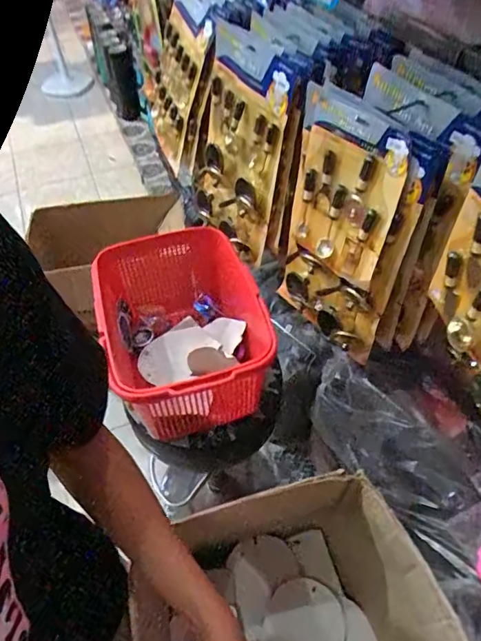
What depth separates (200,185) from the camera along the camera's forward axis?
49.73 inches

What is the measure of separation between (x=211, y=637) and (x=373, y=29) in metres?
1.029

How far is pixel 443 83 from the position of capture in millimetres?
867

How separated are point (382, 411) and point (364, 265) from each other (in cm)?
40.6

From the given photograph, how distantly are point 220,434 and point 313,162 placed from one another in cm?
54.7

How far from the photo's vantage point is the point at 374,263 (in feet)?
2.813

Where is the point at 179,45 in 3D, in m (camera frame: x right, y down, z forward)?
(-0.156, -0.704, 1.239)

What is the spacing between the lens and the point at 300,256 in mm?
1032

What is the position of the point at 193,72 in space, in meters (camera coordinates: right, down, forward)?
(-0.117, -0.618, 1.204)

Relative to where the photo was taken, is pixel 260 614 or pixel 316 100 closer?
pixel 260 614

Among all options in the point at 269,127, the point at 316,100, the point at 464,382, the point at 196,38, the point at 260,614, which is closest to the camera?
the point at 260,614

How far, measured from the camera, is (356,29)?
1003mm

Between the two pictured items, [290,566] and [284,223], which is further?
[284,223]

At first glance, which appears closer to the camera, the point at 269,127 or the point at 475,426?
the point at 269,127

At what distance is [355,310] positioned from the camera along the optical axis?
0.970 meters

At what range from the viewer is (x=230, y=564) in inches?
31.23

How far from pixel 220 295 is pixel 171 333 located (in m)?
0.139

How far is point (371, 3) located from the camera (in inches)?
37.51

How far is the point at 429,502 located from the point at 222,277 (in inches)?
25.59

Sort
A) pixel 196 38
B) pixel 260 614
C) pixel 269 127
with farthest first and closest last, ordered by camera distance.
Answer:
pixel 196 38 → pixel 269 127 → pixel 260 614

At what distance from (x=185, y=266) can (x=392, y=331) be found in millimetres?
492

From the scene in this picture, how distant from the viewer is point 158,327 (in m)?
1.078

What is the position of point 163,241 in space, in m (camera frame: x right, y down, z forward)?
(-0.176, -0.181, 1.107)
